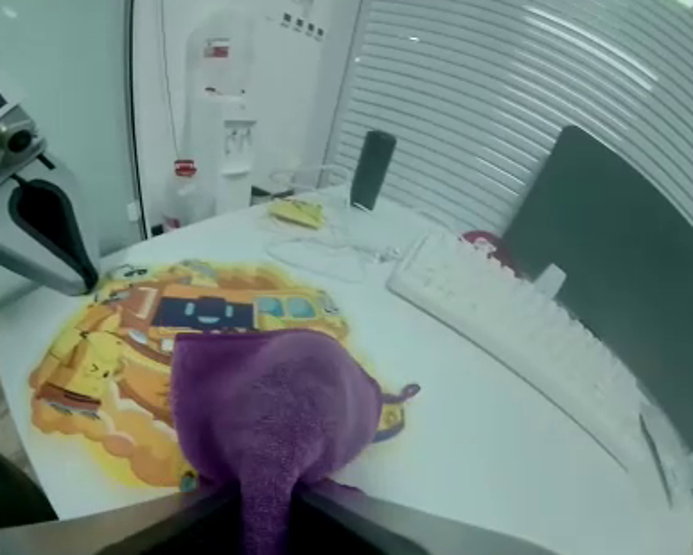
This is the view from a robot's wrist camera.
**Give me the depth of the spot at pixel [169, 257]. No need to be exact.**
Approximately 22 cm

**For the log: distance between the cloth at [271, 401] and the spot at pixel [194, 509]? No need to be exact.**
Approximately 6 cm

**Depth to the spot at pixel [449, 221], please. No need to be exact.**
Approximately 55 cm

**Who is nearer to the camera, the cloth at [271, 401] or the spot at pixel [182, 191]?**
The cloth at [271, 401]

